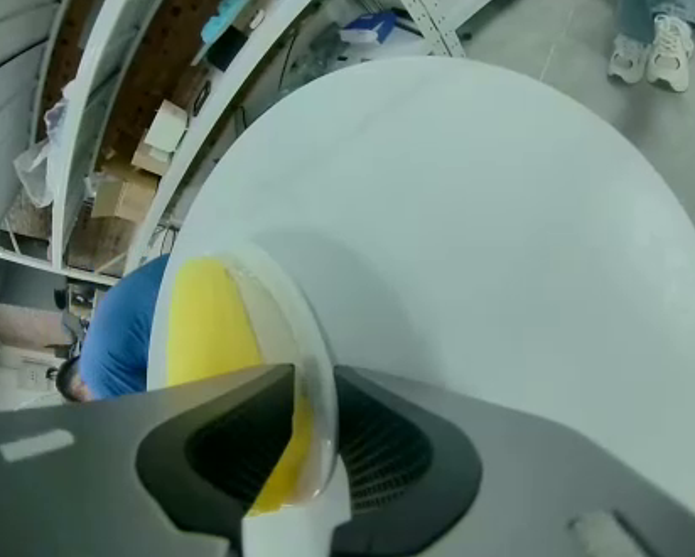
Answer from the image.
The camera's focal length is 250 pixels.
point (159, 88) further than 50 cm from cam yes
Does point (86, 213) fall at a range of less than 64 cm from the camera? no
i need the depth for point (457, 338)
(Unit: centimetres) 8.8 cm
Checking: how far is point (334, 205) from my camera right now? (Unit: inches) 5.3 in
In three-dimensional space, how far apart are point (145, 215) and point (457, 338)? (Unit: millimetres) 1299 mm
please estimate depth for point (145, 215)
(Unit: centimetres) 92.5 cm
